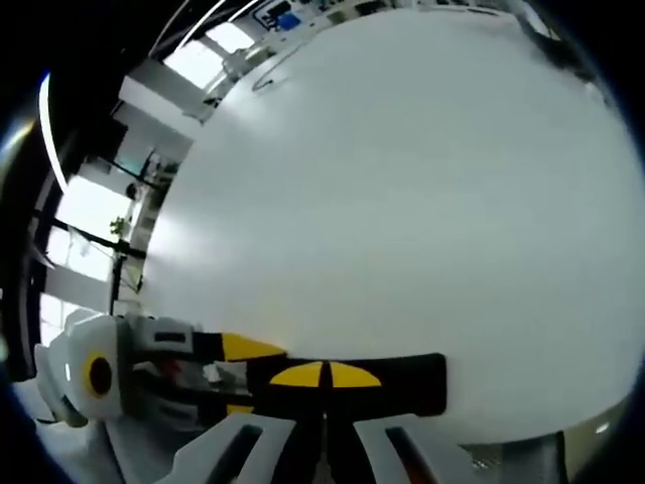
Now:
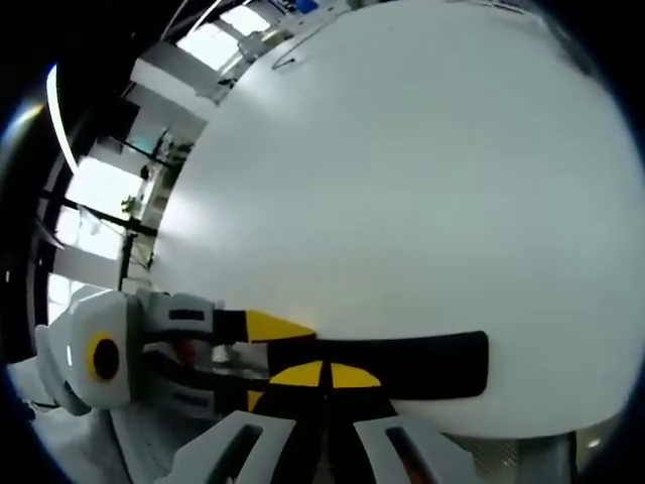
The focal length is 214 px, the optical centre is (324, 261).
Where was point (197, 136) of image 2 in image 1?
[183, 156]
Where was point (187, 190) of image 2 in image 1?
[174, 211]
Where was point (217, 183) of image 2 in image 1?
[201, 204]
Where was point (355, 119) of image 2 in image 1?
[330, 136]
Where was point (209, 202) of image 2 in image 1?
[194, 223]
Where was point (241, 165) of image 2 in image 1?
[224, 186]
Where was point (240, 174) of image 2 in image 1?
[223, 196]
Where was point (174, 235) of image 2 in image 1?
[162, 257]
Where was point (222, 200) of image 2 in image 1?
[206, 221]
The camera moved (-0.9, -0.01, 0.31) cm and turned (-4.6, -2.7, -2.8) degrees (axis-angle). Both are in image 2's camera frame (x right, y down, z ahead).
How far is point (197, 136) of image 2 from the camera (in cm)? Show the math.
In image 1: (183, 156)
Lens distortion: too large to triangulate
Estimated depth ≈ 328.7 cm
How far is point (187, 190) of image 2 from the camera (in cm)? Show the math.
In image 1: (174, 211)
Lens distortion: too large to triangulate
Estimated depth ≈ 45.6 cm
